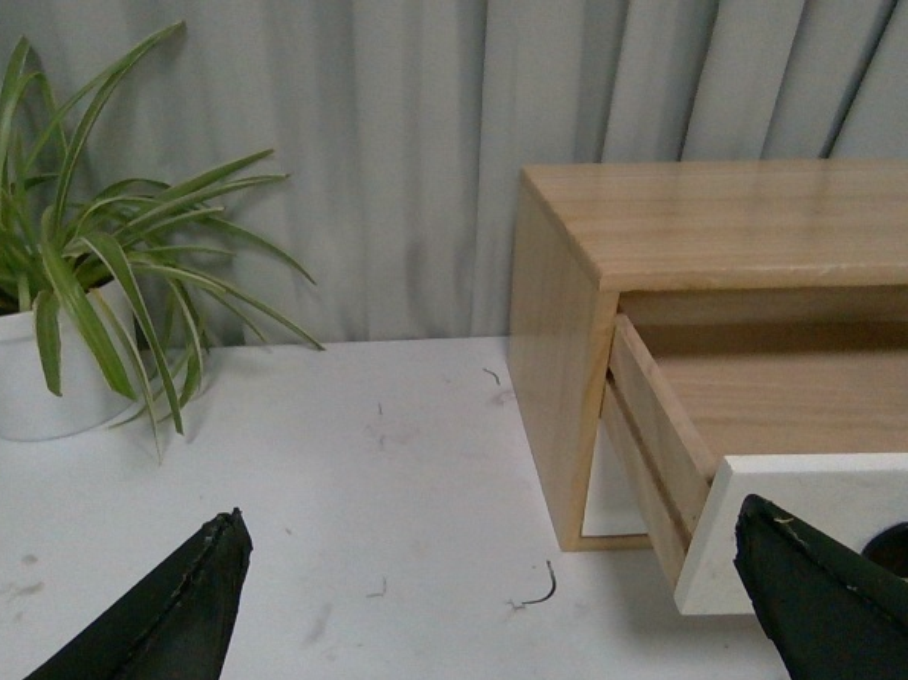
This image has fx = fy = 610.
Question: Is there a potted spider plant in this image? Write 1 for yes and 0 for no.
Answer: 1

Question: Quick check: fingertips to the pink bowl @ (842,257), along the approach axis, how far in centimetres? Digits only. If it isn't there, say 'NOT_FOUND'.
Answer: NOT_FOUND

